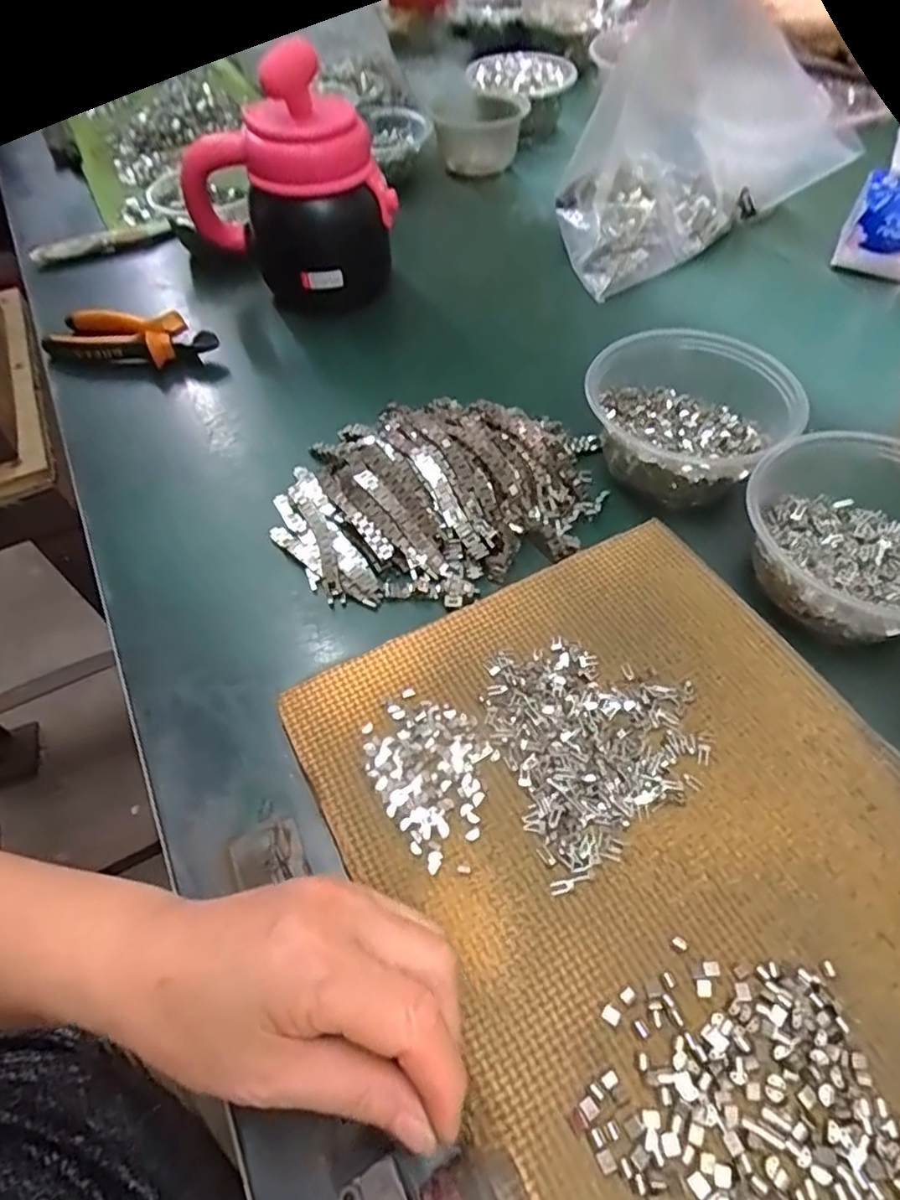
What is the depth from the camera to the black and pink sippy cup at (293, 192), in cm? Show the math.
Edges: (201, 137), (381, 294)
Actual size across the line of sight ≈ 20.9 cm
Size in the image = sqrt((381 - 201)^2 + (294 - 137)^2) = 239 px
Focal length ≈ 650 px
Distance = focal length * actual size / size in the image = 650 * 20.9 / 239 = 56.8 cm
